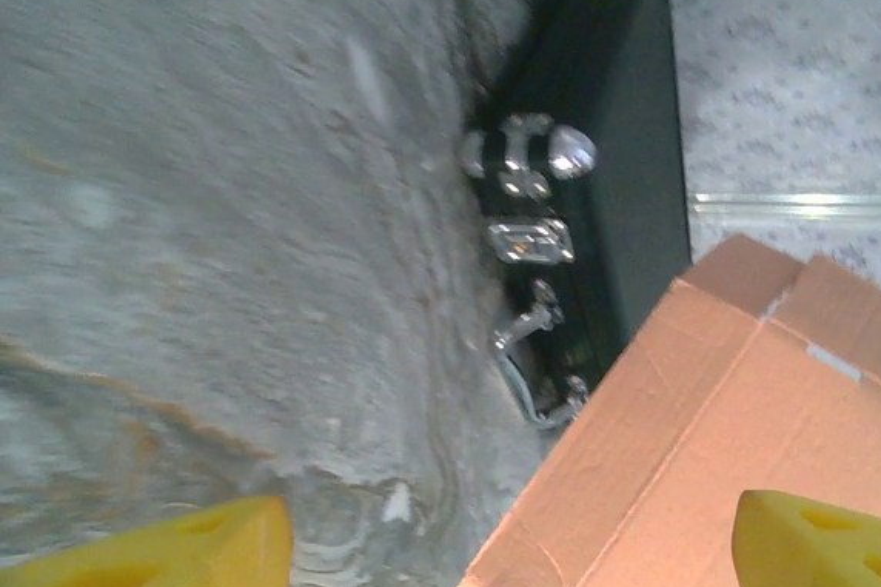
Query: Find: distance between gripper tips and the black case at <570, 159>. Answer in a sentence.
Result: The gap from the gripper tips to the black case at <570, 159> is around 0.194m.
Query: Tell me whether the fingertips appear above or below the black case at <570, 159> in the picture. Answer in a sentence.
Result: The fingertips appear below the black case at <570, 159> in the picture.
